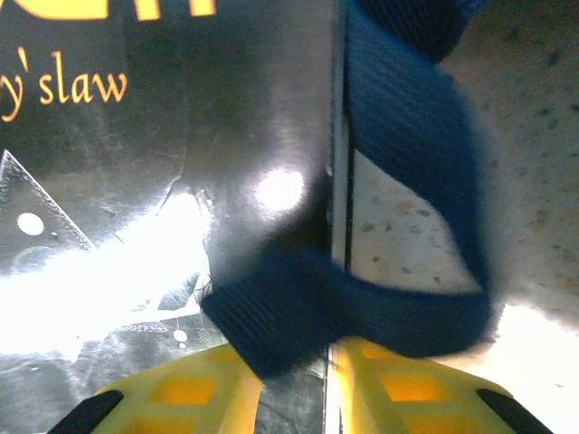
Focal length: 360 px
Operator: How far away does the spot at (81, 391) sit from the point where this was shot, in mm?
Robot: around 116 mm
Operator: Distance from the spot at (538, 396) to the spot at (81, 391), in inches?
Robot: around 5.2 in
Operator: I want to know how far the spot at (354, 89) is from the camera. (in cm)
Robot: around 6.6 cm
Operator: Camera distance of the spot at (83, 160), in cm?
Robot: around 8.6 cm
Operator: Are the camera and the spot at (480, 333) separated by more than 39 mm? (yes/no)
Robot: yes
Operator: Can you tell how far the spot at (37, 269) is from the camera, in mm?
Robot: around 102 mm
